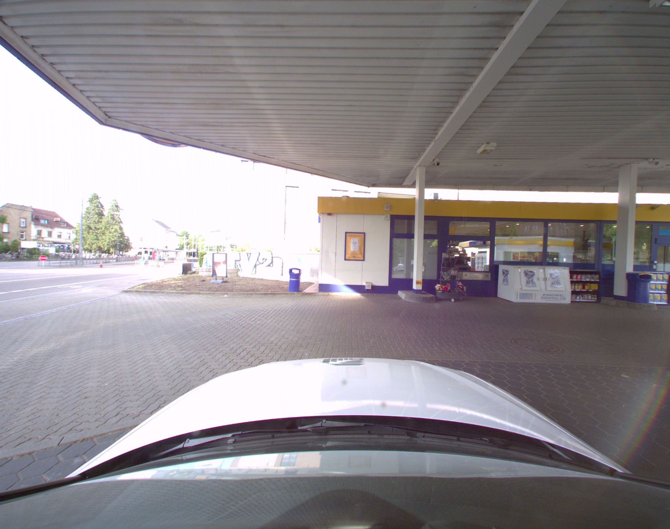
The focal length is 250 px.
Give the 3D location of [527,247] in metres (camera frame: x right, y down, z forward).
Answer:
(10.35, -0.83, 13.80)

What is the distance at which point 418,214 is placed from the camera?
8.38 metres

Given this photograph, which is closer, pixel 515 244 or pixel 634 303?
pixel 634 303

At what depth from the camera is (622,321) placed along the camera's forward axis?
20.2 ft

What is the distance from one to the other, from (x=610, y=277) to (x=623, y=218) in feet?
7.09

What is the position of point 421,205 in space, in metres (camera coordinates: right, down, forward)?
(2.74, -1.91, 8.36)

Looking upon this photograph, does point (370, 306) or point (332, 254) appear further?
point (332, 254)

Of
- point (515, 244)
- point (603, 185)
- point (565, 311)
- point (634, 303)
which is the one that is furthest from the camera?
point (515, 244)

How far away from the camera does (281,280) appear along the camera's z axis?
623 inches

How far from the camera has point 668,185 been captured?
10208mm

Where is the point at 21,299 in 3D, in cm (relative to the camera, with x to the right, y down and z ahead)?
(-1216, 138, 957)

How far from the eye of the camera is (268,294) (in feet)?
31.1

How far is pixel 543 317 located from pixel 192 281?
48.2ft

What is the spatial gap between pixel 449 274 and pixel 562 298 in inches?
146

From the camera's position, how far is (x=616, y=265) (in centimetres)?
844

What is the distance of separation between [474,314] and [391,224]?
421 centimetres

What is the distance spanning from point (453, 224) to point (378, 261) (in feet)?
13.0

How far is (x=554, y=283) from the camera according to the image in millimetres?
8205

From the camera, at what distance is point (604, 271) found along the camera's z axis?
9.09m

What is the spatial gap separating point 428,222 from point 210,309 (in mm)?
7887

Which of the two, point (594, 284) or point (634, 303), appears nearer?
point (634, 303)

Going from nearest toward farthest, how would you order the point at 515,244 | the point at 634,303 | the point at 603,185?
the point at 634,303 < the point at 603,185 < the point at 515,244

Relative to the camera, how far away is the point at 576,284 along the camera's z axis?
8619mm
